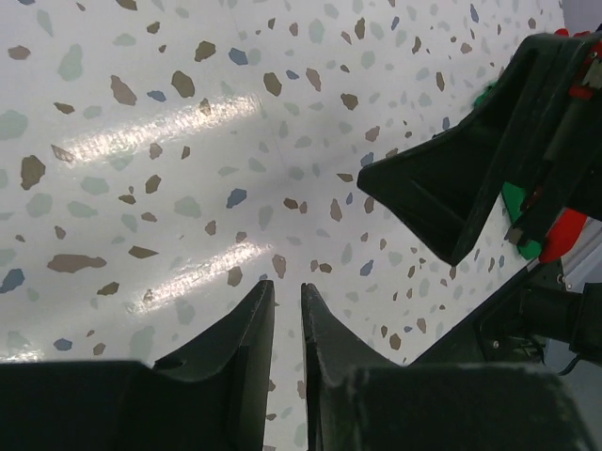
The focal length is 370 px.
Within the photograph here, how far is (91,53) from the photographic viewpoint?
228mm

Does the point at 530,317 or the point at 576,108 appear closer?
the point at 576,108

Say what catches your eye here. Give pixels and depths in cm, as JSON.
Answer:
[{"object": "red t-shirt", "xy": [567, 235], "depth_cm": 42.6}, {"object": "green t-shirt", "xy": [512, 199], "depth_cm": 45.3}]

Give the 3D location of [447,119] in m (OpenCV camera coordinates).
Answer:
(0.154, -0.120, 0.402)

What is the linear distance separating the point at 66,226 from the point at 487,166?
240mm

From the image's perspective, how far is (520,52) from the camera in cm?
12.7

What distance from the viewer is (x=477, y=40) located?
0.422 meters

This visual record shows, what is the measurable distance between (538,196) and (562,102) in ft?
0.149

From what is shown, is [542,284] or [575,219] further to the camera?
[542,284]

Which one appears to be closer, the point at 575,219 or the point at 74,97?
the point at 74,97

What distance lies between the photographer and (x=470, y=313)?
0.440 metres

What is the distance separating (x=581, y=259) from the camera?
0.573 m

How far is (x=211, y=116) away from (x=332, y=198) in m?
0.124

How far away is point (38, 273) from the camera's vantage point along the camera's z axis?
220mm

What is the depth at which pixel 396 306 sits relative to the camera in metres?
0.375

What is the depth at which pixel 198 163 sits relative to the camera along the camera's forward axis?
266 mm

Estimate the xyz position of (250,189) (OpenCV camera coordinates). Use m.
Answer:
(-0.044, -0.031, 0.288)

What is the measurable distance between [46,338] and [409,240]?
315 millimetres
